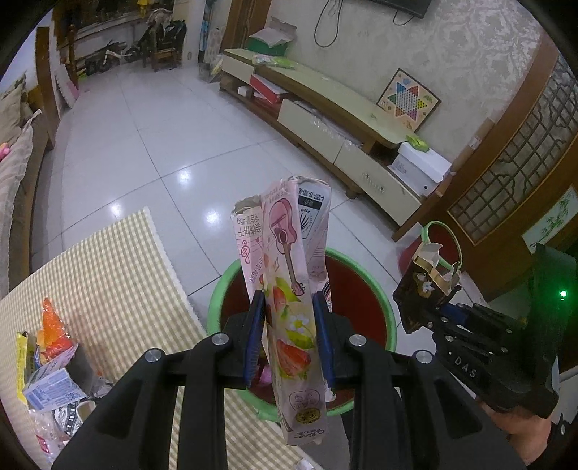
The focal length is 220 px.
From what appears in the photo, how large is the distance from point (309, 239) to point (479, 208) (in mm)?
1275

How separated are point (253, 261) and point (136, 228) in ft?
0.871

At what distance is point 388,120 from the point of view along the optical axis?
95.7 centimetres

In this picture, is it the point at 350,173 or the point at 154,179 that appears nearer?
the point at 154,179

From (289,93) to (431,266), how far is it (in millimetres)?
1321

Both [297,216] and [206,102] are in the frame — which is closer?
[297,216]

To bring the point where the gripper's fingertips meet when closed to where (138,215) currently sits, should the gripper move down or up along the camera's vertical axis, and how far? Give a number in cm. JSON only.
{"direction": "up", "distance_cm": 8.0}

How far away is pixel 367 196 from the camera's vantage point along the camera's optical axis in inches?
46.61

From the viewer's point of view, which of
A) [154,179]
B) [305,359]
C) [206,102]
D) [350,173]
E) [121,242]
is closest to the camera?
[305,359]

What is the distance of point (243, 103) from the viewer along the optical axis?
1477 mm

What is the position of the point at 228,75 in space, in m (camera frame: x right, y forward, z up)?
(-0.486, 1.361, 1.353)

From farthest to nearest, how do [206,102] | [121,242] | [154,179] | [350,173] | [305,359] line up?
[206,102] → [350,173] → [154,179] → [121,242] → [305,359]

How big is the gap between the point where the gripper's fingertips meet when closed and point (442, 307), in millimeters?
151

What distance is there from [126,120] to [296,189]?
1.796m

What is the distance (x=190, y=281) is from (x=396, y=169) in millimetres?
999

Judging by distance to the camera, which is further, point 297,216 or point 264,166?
point 264,166

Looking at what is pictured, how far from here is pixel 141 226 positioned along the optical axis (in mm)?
294

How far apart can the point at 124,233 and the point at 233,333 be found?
0.310 metres

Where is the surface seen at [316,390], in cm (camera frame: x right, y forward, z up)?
(1.4, 9.7, -7.6)

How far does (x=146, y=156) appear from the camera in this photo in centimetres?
96.8

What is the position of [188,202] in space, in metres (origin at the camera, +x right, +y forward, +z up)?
(-0.436, 0.880, 0.176)

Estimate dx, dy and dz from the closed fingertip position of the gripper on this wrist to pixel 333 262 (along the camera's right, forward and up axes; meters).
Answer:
(0.069, 0.205, 0.005)

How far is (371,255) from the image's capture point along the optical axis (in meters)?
0.968

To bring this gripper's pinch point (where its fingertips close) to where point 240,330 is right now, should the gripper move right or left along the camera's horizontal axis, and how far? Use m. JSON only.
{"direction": "left", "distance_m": 0.020}

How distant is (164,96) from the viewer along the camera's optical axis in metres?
1.380

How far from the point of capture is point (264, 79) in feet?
3.735

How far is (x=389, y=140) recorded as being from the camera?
0.810m
